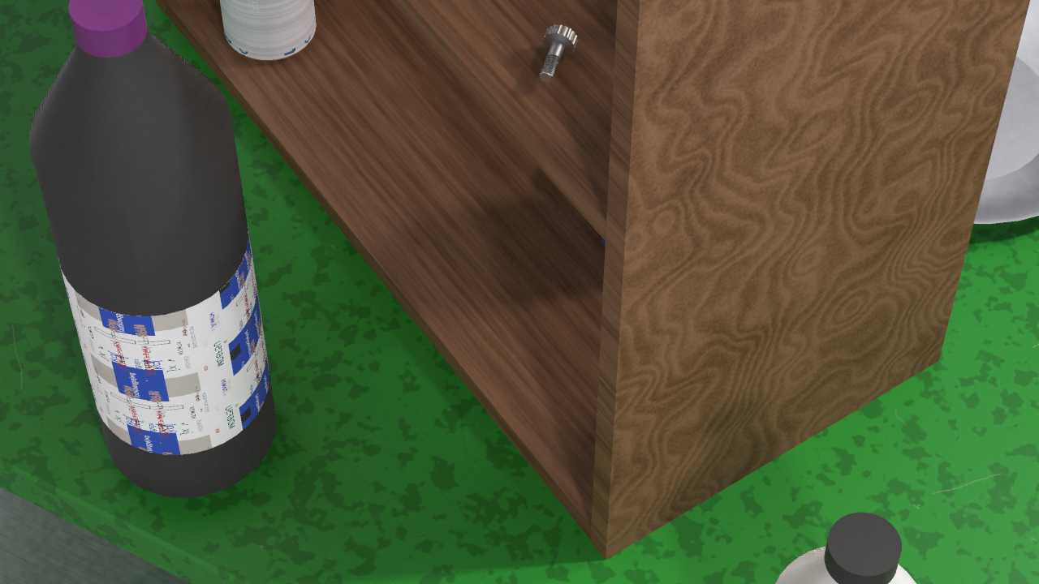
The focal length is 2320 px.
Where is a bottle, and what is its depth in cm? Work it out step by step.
Pixel: (155, 255)
Edge pixels: (58, 259), (247, 231)
Span in the image = √((247 - 58)² + (259 - 231)²) = 191 px
Physical span ≈ 8.6 cm
Depth = focal length · physical span / span in the image = 2320 · 8.6 / 191 = 104.5 cm
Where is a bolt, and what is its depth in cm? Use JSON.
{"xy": [557, 48], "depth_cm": 99.7}
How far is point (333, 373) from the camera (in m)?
1.22
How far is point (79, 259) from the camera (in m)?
1.03
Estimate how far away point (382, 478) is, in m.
1.18
